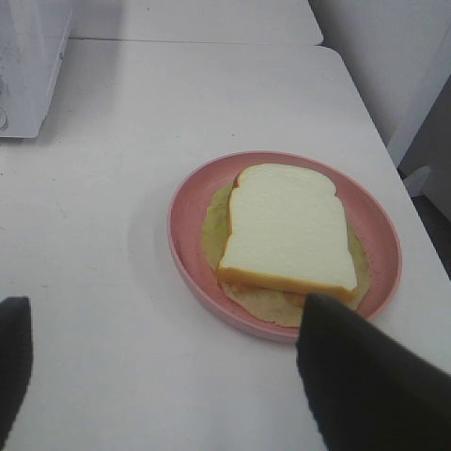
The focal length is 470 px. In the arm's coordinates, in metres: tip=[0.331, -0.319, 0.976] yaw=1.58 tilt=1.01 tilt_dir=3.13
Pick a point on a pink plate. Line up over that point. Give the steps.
Pink plate: at (190, 202)
Where the gripper would land: below the picture
Error right in the picture: about 0.041 m
Error up in the picture: about 0.232 m
Picture right, in the arm's axes = (cos(yaw), sin(yaw)) = (cos(1.58), sin(1.58)) = (-0.009, 1.000)
Picture up, in the arm's axes = (-sin(yaw), cos(yaw)) = (-1.000, -0.009)
Move = error right * picture right + error up * picture up = 0.041 * (-0.009, 1.000) + 0.232 * (-1.000, -0.009) = (-0.232, 0.039) m
Goal = tip + move = (0.331, -0.319) + (-0.232, 0.039) = (0.099, -0.280) m
Length of the move = sqrt((-0.232)^2 + 0.039^2) = 0.235 m
Lined up to begin with (within 0.02 m)? 0.235 >= 0.02, so no
